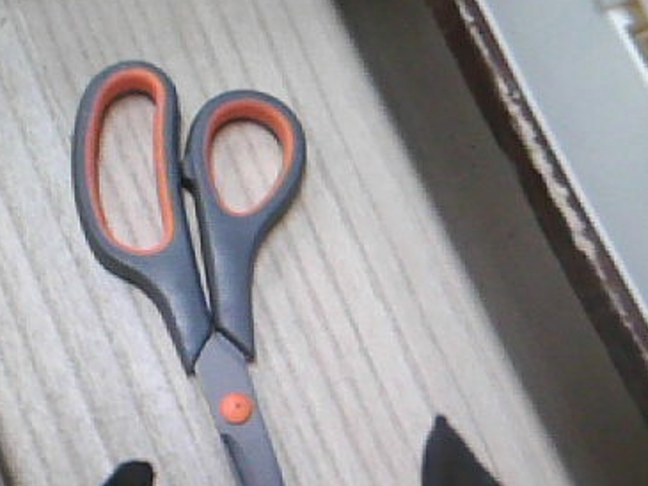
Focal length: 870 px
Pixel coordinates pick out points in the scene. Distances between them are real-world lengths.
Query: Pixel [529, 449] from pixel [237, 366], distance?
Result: roughly 0.101 m
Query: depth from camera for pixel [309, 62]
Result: roughly 0.320 m
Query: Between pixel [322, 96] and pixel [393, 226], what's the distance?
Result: roughly 0.054 m
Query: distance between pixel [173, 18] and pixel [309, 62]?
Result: roughly 0.051 m
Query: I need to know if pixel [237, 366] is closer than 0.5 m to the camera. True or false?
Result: true
